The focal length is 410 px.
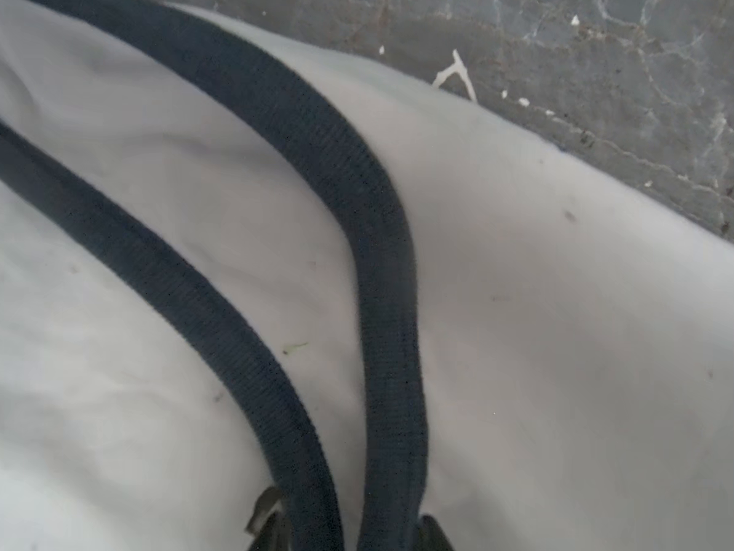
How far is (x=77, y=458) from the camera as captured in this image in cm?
10.0

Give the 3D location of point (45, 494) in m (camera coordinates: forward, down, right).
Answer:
(0.098, 0.051, -0.080)

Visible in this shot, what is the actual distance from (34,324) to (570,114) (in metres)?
0.169

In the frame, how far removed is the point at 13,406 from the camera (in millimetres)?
98

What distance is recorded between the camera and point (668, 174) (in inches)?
5.87

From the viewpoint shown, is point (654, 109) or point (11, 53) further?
point (654, 109)

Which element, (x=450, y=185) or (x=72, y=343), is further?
(x=450, y=185)

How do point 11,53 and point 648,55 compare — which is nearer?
point 11,53

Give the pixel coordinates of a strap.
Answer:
(388, 311)

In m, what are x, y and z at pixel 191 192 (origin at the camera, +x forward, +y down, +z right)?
(0.115, -0.021, -0.049)

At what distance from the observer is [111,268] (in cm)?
10.5

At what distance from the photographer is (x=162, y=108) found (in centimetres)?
11.5

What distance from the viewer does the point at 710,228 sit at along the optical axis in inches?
5.90

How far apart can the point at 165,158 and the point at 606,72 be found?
0.147 metres

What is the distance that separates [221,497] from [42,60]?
0.119 metres

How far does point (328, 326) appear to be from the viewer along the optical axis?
4.76 inches

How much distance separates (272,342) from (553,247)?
0.094m

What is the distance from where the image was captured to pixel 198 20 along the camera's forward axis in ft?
0.390
